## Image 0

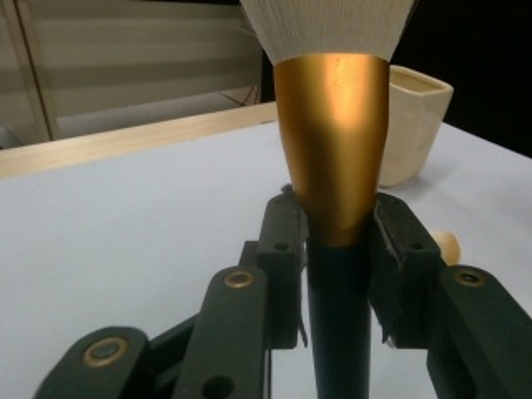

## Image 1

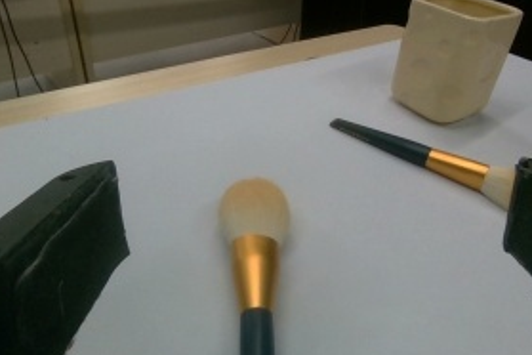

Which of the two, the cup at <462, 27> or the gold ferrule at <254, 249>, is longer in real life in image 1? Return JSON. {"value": "cup"}
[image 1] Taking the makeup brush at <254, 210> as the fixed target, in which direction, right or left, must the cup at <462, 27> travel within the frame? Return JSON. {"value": "left"}
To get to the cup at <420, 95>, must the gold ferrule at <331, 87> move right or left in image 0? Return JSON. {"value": "right"}
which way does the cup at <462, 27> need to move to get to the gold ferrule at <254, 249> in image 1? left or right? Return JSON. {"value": "left"}
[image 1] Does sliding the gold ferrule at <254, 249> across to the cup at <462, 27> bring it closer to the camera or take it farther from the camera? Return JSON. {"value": "farther"}
